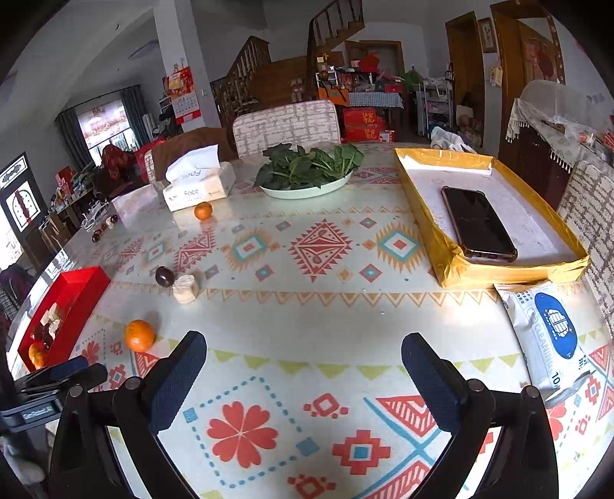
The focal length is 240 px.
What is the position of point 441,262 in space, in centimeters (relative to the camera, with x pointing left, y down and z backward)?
(-12.7, -0.2, -19.1)

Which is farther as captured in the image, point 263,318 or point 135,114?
point 135,114

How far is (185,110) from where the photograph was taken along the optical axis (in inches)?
78.48

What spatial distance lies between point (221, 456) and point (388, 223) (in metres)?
0.302

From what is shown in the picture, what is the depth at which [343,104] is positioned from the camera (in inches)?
82.50

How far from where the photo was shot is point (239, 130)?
79.9 cm

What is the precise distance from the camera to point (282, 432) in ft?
0.436

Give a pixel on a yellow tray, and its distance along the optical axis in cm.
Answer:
(453, 265), 16.9 cm

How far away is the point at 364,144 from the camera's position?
55.7 centimetres

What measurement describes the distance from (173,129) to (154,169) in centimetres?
201.6

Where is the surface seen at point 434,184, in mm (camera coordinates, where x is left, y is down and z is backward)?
(-223, -137, -338)

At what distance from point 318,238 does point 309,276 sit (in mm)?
63

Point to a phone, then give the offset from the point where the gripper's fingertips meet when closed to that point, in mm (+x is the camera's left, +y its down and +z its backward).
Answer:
[478,223], offset (-219, -89, -104)

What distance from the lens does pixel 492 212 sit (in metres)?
0.242

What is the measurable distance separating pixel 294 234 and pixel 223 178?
9.00 inches

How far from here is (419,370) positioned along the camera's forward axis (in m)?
0.082

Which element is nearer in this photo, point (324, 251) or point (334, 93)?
point (324, 251)

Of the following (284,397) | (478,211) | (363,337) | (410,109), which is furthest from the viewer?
(410,109)

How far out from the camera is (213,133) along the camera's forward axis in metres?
0.818
